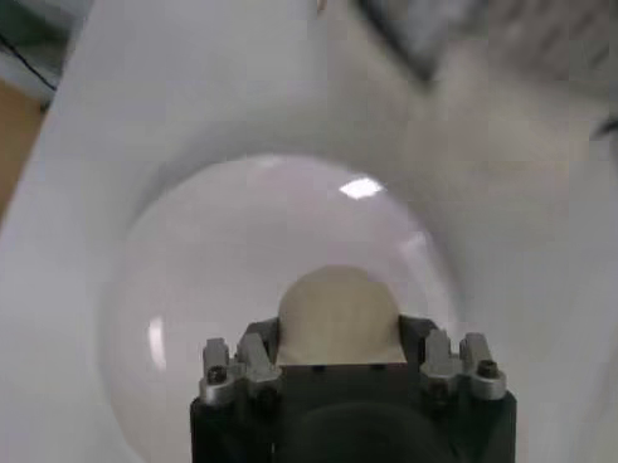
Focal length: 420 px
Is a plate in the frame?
Yes.

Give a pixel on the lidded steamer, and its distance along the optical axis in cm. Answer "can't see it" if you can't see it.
can't see it

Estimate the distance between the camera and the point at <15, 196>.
36.4 centimetres.

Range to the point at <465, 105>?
19.1 centimetres.

